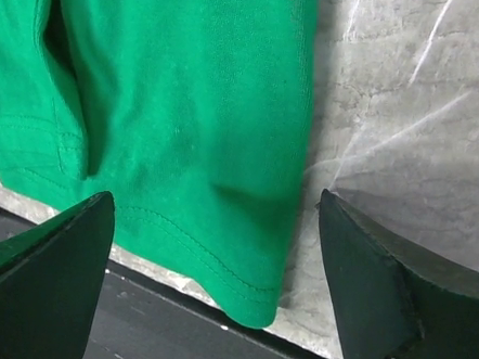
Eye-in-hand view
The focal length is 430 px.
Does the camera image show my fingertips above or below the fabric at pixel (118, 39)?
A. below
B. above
A
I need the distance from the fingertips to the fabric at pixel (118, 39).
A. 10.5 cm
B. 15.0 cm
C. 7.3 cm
C
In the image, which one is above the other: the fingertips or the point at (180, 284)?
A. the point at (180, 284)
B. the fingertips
B
